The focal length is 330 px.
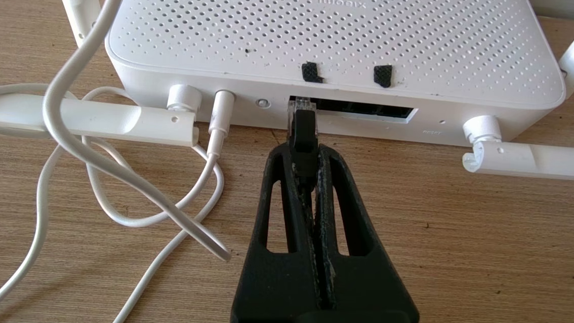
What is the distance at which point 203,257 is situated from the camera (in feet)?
0.425

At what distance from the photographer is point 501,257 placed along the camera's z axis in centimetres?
14.6

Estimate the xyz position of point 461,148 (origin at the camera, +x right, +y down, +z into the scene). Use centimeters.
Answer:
(8.9, -0.7, 17.0)

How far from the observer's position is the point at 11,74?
0.158m

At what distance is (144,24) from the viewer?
135 millimetres

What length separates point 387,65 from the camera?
0.140m

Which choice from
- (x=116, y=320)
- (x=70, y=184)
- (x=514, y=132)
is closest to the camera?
(x=116, y=320)

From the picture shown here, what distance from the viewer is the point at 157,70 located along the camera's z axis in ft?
0.421

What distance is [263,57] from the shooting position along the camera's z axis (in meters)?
0.136

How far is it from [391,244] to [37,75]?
0.189m

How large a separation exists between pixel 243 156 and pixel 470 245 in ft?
0.360

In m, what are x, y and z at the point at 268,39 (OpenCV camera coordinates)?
(-0.008, -0.052, 0.139)

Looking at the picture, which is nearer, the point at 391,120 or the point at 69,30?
the point at 391,120

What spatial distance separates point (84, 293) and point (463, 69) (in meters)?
0.179

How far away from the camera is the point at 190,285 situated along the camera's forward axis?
4.88 inches

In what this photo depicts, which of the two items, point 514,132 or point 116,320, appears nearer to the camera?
point 116,320

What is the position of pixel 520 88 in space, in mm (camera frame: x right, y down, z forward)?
(100, -31, 144)

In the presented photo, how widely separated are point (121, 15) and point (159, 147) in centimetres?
5.8

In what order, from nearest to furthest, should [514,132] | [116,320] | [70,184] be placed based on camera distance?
[116,320]
[70,184]
[514,132]

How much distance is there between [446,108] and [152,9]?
0.437 feet

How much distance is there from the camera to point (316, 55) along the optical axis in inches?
5.47

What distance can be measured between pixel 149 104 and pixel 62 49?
68 mm

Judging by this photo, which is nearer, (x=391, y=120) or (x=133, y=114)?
(x=133, y=114)
